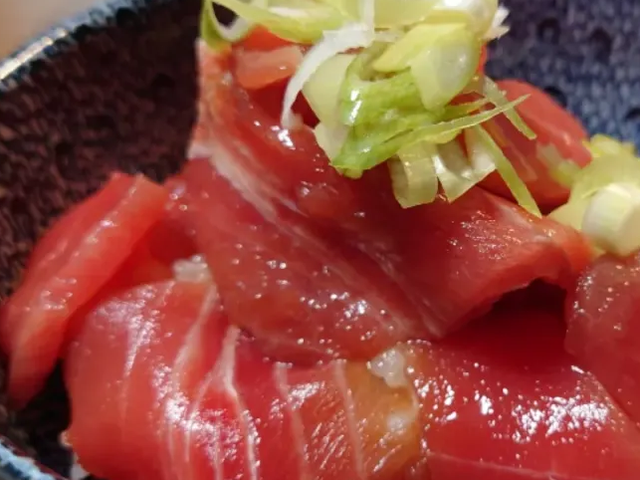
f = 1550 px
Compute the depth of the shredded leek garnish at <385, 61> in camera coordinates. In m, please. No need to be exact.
0.21
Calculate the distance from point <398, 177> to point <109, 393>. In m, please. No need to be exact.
0.05
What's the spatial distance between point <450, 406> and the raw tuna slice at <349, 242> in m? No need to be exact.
0.03
